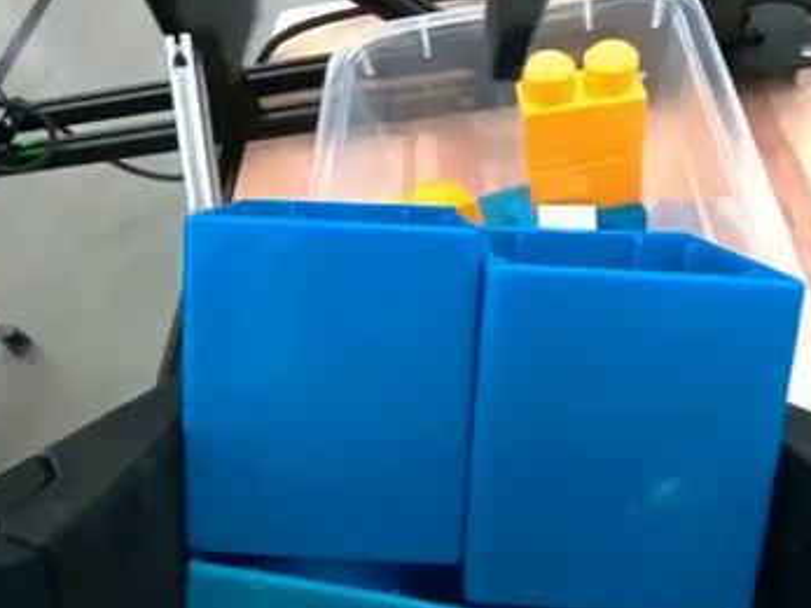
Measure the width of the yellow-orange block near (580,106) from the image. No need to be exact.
around 6 cm
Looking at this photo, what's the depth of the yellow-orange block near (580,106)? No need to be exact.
around 40 cm
